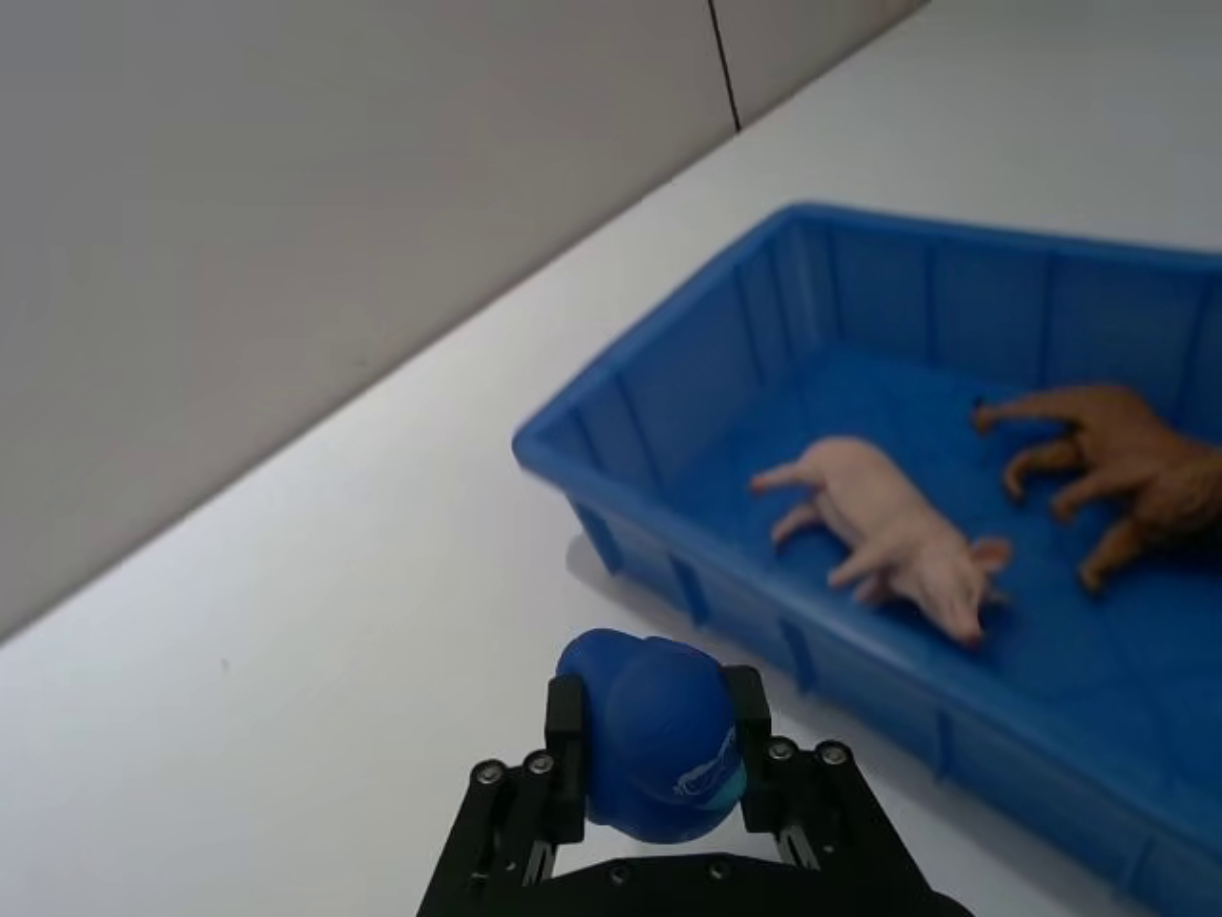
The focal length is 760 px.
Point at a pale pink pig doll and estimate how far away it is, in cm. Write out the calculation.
Location: (909, 553)
Edge pixels: (783, 466), (978, 606)
Size in pixels = √((978 − 783)² + (606 − 466)²) = 240 px
Real size ≈ 7.9 cm
Depth = focal length × real size ÷ size in pixels = 760 × 7.9 ÷ 240 = 25.0 cm
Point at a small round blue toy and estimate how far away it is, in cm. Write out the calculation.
Location: (669, 778)
Edge pixels: (634, 639), (677, 841)
Size in pixels = √((677 − 634)² + (841 − 639)²) = 207 px
Real size ≈ 4.3 cm
Depth = focal length × real size ÷ size in pixels = 760 × 4.3 ÷ 207 = 15.8 cm
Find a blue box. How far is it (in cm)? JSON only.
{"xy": [867, 325], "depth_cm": 33.4}
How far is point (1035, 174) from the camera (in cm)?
42.6
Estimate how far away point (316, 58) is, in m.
0.40
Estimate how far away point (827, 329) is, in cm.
35.0
